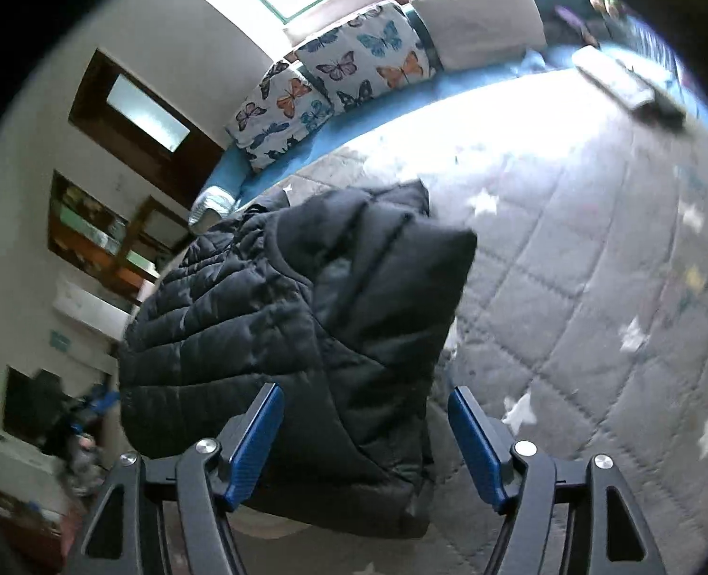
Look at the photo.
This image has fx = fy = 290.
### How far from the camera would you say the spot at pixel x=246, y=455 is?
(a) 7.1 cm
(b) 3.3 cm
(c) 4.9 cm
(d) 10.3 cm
(a) 7.1 cm

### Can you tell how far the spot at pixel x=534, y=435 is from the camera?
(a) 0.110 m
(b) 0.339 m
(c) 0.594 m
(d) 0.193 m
(a) 0.110 m

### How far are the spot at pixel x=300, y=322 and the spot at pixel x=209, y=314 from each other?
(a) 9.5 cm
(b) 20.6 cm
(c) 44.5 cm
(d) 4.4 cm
(a) 9.5 cm

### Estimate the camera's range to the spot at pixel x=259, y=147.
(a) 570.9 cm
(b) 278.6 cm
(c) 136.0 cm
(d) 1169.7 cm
(c) 136.0 cm

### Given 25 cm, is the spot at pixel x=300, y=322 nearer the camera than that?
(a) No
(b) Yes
(b) Yes

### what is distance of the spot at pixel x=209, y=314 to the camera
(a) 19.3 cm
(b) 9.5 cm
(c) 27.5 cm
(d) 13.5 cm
(a) 19.3 cm

